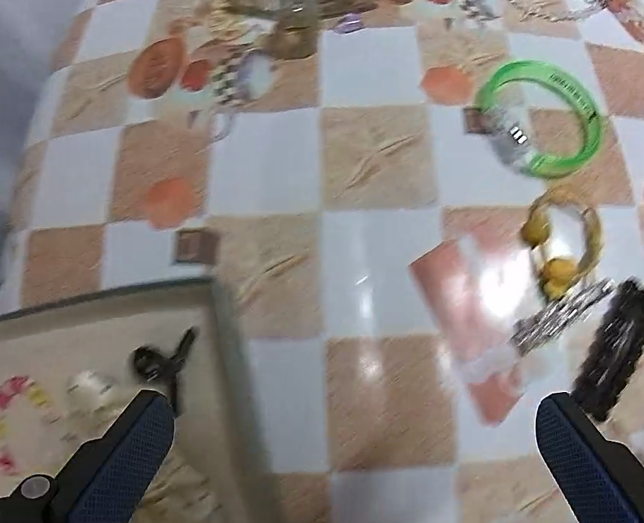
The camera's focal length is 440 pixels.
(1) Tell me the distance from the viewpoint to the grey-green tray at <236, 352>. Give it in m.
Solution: 0.208m.
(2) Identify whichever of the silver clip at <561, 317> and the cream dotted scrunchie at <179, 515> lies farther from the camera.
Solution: The silver clip.
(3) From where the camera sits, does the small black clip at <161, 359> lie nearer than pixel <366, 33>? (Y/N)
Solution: Y.
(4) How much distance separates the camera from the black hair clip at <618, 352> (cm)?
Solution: 19.0cm.
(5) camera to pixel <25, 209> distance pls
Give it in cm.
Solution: 24.3cm.
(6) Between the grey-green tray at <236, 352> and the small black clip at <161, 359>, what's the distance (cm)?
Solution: 3.7cm.
